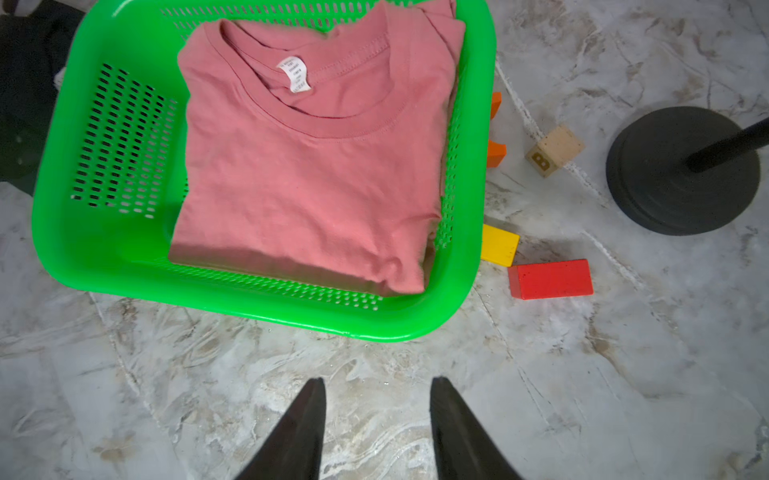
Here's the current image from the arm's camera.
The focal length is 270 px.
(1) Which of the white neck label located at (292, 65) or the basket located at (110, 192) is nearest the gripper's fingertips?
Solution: white neck label
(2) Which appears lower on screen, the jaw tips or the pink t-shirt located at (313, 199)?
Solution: the jaw tips
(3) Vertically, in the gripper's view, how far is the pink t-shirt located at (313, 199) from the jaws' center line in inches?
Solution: 0.3 up
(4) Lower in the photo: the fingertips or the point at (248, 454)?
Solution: the point at (248, 454)
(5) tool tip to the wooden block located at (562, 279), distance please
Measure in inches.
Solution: 8.2
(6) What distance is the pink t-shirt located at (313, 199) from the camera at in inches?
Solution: 9.7
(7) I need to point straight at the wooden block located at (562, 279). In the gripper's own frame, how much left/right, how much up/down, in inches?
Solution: 6.1 to the right, 1.7 down
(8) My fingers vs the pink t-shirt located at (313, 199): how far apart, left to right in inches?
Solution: 2.4 to the left
